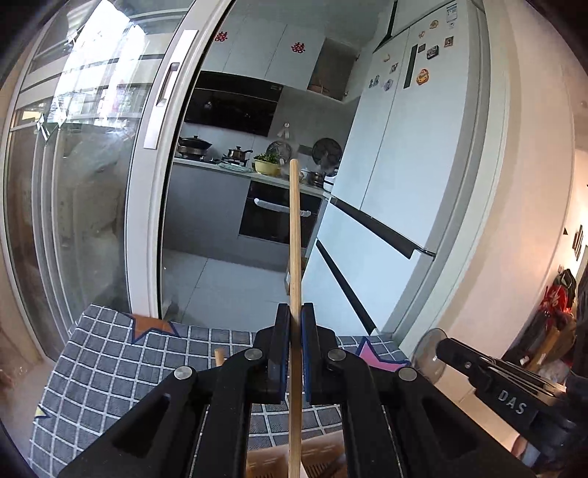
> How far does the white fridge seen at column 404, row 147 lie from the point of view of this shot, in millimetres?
666 mm from the camera.
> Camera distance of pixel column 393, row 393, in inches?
2.5 in or so.
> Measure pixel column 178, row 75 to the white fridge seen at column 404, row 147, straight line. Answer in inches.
The distance is about 28.0 in.
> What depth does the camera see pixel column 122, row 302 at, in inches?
I'd estimate 16.0 in.
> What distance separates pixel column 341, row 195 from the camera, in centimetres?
116.2 cm or so.
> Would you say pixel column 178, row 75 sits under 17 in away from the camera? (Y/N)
Y
